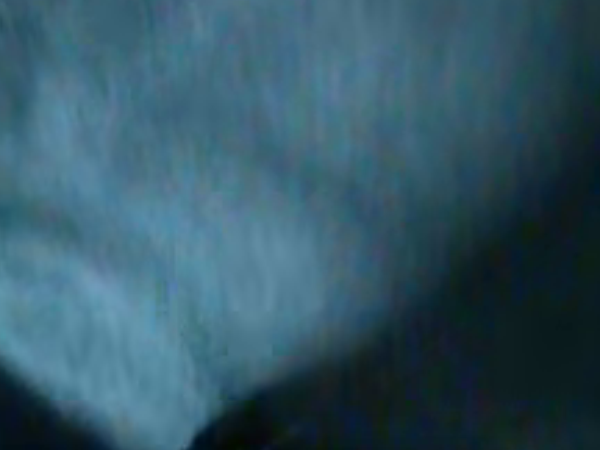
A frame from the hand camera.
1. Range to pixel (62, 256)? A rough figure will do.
8 centimetres
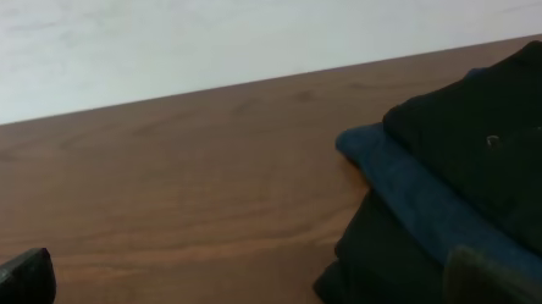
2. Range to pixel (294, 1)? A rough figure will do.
54 centimetres
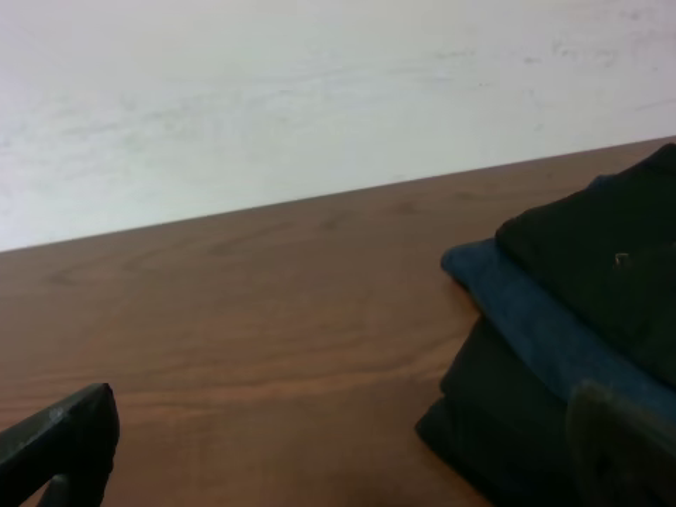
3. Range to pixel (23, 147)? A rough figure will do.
55 centimetres
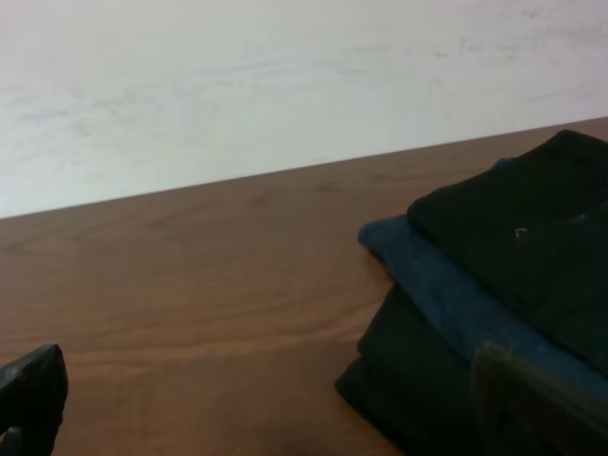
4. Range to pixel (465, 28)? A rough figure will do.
55 centimetres
